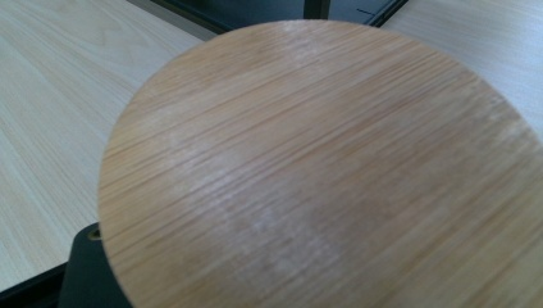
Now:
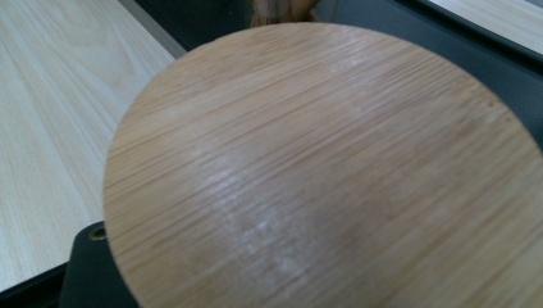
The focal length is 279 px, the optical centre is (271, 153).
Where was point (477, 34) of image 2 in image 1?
out of view
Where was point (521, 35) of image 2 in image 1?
out of view
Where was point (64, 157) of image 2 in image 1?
[21, 51]
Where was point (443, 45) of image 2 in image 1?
out of view
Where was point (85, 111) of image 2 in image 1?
[36, 26]
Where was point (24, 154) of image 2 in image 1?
out of view
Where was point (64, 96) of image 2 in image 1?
[17, 20]
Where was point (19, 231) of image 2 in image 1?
out of view
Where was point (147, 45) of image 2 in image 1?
out of view
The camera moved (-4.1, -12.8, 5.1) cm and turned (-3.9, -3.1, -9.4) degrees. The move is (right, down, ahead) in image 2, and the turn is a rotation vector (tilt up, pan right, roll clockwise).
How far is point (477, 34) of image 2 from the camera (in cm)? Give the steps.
Same point in image 1: out of view, so can't triangulate
Depth by eye ≈ 22.7 cm
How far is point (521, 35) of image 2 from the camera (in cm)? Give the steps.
Same point in image 1: out of view, so can't triangulate
Depth by eye ≈ 25.1 cm
